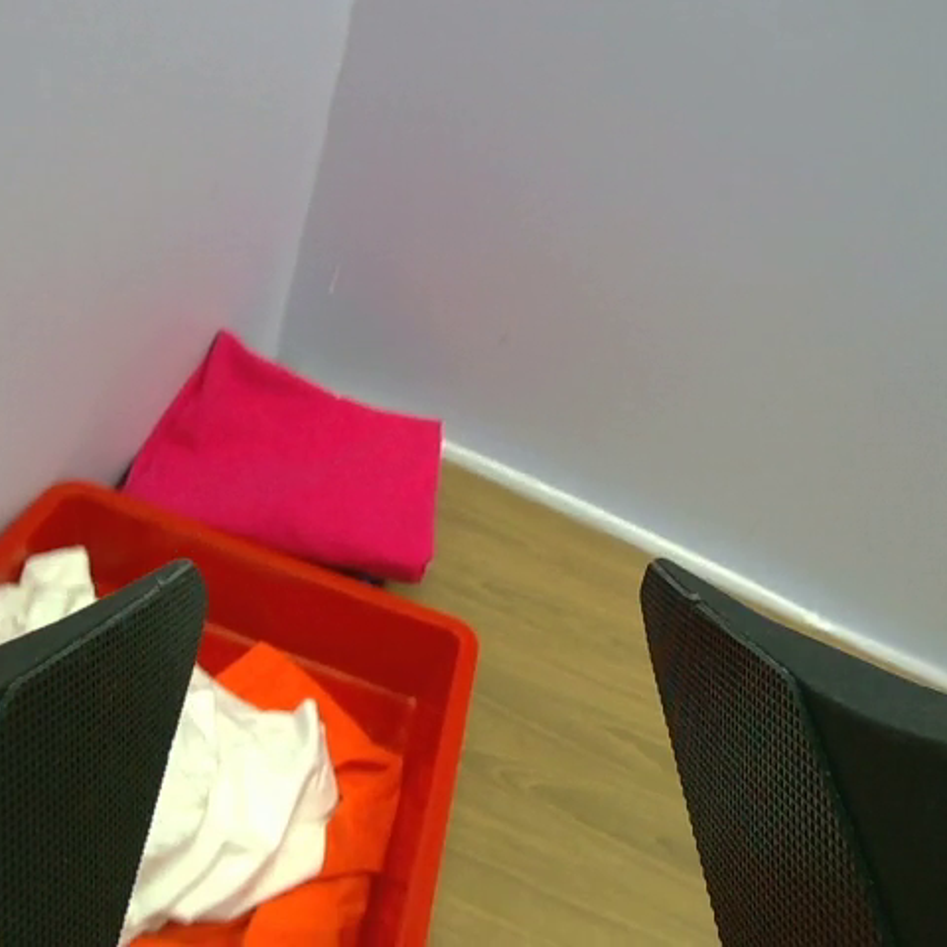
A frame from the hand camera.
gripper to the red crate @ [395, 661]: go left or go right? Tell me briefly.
Left.
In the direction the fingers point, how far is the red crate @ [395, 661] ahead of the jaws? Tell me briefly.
That'd be 0.160m.
